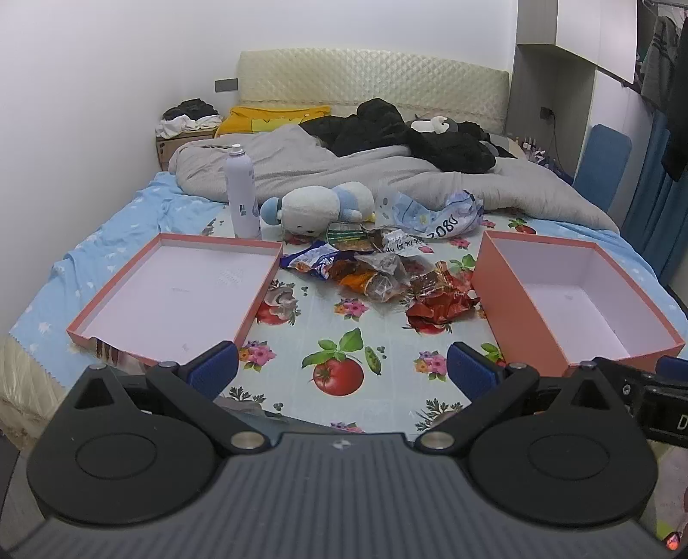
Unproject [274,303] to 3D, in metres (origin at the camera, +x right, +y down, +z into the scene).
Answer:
(-0.120, 0.058, 0.544)

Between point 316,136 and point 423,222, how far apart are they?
69.9 centimetres

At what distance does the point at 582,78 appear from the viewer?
1.347m

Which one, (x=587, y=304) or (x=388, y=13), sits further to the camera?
(x=388, y=13)

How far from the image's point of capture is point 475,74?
1.713 metres

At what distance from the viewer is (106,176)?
4.117ft

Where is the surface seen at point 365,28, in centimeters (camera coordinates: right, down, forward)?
(14.1, -156.9, 165.1)

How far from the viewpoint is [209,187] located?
0.900 m

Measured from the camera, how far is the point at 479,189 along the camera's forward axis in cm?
86.6

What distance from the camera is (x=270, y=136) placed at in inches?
46.74

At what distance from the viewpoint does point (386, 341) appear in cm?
48.4

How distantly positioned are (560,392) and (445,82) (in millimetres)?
2182

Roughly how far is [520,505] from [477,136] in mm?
1844

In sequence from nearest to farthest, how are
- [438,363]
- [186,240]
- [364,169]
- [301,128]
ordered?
1. [438,363]
2. [186,240]
3. [364,169]
4. [301,128]

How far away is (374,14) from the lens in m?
1.593

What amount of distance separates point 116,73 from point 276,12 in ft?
3.637

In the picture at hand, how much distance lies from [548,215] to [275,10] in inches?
79.63

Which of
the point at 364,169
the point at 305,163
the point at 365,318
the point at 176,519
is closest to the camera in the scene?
the point at 176,519

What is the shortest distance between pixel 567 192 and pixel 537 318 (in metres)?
0.867

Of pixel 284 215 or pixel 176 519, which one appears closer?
pixel 176 519

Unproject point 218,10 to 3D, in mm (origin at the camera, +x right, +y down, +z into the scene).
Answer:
(-863, -1779, 1539)

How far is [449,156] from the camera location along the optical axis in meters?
0.980
